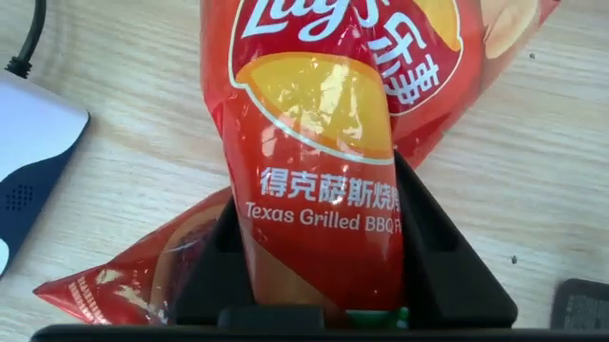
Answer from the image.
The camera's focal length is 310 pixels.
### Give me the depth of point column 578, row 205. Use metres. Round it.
0.19 m

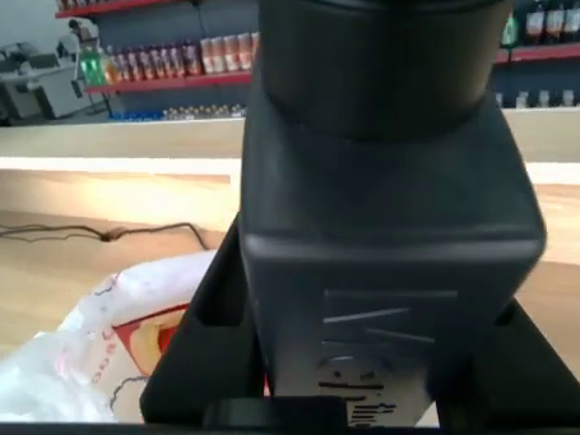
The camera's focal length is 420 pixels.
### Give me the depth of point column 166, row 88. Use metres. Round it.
2.17 m

